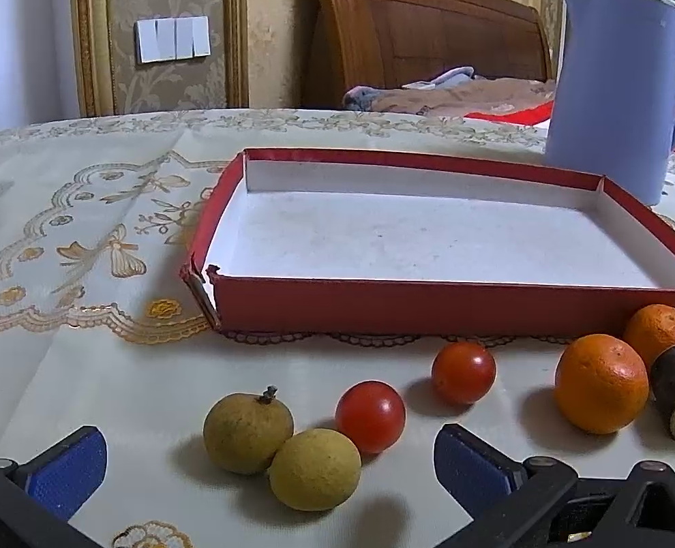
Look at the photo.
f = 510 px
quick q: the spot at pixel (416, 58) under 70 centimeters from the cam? no
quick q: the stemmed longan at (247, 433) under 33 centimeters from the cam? yes
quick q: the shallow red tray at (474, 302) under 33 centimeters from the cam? yes
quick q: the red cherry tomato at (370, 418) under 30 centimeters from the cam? yes
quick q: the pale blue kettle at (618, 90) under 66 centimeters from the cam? yes
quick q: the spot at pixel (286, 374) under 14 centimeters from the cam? no
